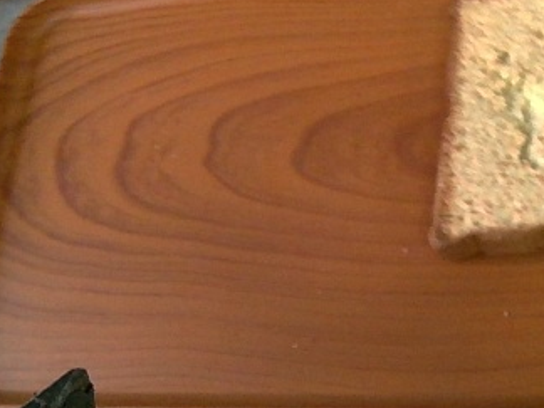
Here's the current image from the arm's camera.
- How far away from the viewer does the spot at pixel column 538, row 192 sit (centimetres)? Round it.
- The camera is 23 centimetres from the spot at pixel column 538, row 192.
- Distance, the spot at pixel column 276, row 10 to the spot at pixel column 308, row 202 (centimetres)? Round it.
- My estimate is 11 centimetres.
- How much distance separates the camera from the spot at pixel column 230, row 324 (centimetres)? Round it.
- Roughly 27 centimetres from the viewpoint.
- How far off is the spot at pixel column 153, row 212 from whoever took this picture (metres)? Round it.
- The depth is 0.30 metres.
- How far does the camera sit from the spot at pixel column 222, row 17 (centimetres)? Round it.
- Estimated at 34 centimetres.
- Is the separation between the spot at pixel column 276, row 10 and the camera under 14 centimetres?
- No.
